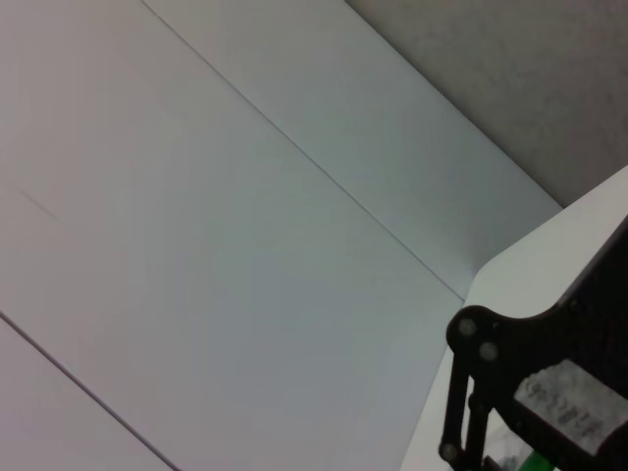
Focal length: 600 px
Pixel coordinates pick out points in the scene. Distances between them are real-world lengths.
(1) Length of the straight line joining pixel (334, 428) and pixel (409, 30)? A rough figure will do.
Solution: 49 cm
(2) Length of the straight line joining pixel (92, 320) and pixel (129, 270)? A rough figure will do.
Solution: 5 cm
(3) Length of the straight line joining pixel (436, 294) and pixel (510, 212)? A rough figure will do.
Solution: 19 cm
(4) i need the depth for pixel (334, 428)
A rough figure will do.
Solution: Maybe 50 cm.
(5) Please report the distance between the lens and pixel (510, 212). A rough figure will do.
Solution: Roughly 74 cm.
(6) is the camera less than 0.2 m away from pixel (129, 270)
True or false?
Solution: False.
